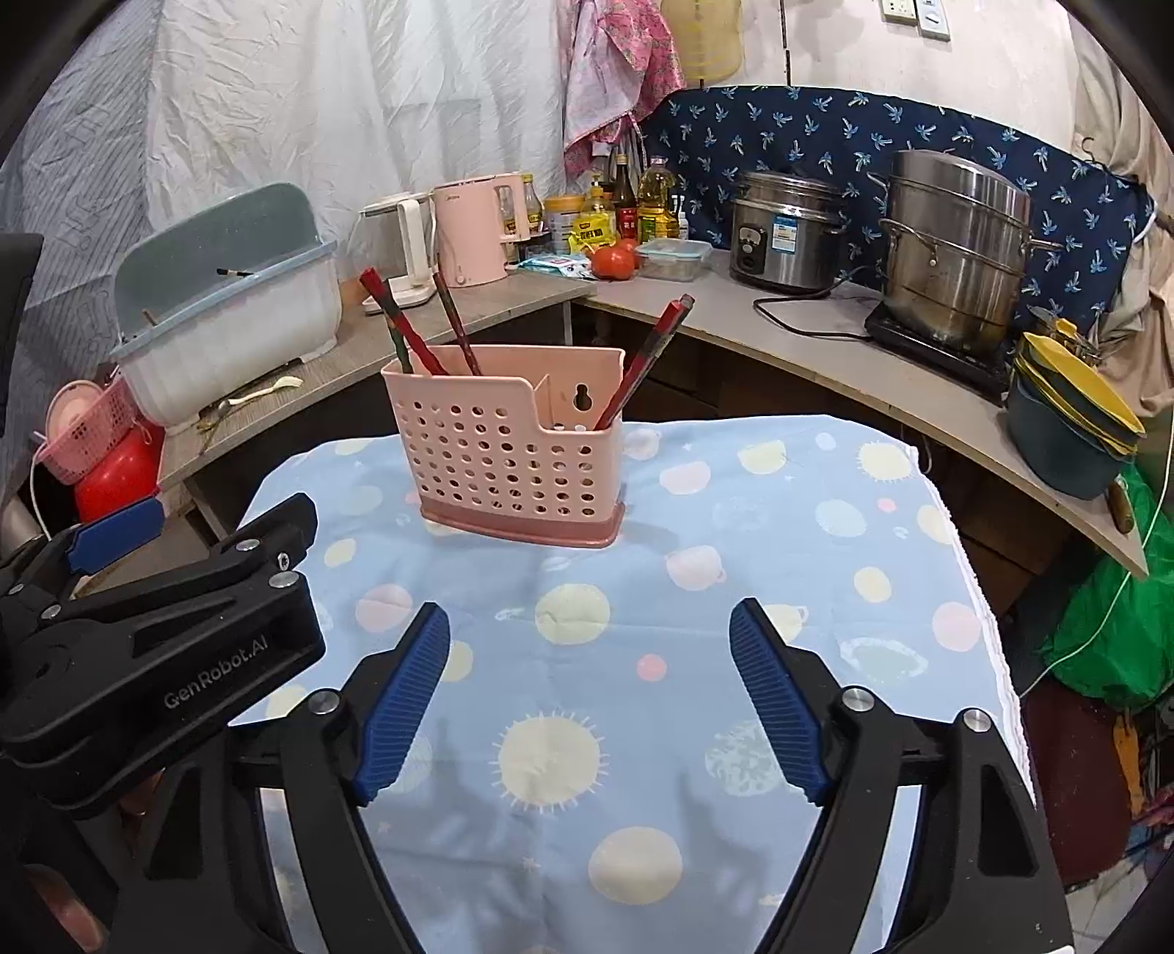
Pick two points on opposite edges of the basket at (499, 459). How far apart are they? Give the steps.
Real span ~ 16.1 cm
Edges: (502, 345), (502, 537)
Span in pixels = 537 - 345 = 192 px
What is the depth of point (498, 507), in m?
0.37
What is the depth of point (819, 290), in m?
0.81
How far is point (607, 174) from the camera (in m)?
1.04
